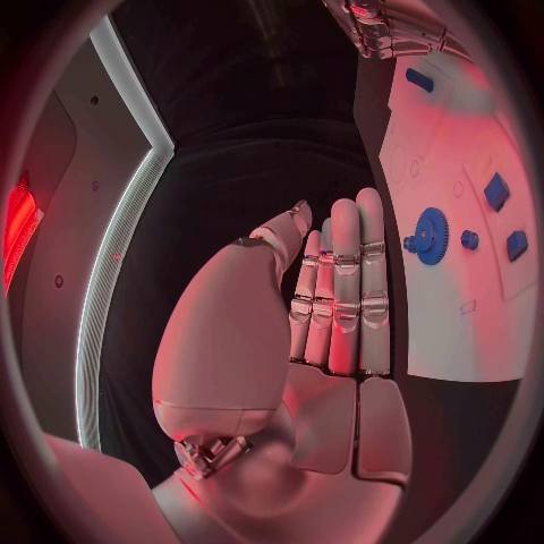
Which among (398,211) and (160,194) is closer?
(398,211)

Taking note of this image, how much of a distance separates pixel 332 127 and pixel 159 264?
131.7 centimetres

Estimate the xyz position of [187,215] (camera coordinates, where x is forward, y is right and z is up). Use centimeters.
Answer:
(87.5, -55.9, 29.2)

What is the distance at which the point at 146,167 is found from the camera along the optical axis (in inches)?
42.72

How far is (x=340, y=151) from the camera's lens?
0.689 m

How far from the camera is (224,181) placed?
84.6 centimetres

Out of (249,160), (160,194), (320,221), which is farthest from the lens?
(160,194)

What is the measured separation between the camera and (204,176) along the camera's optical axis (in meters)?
0.929

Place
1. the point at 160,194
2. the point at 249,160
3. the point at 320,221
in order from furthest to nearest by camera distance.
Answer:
the point at 160,194, the point at 249,160, the point at 320,221

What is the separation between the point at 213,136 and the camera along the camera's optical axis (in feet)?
3.480

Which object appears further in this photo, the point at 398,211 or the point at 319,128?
the point at 319,128

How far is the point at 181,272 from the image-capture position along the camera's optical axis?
30.41 inches

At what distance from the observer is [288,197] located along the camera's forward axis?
68.9 centimetres

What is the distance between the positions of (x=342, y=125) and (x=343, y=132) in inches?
2.60

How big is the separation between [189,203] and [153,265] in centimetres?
42.7

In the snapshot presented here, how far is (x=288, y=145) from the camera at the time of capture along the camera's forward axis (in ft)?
2.570

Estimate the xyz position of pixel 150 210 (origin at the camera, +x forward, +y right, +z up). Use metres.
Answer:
(1.087, -1.129, 0.454)

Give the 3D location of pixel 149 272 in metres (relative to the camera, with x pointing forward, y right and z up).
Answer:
(0.862, -0.872, -0.001)

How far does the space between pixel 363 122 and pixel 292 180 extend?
39.4 cm

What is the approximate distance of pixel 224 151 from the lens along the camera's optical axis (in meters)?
0.941

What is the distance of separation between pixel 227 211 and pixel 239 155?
0.359 m

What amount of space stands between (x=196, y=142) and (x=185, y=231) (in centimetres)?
85.5

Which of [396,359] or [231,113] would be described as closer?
[396,359]
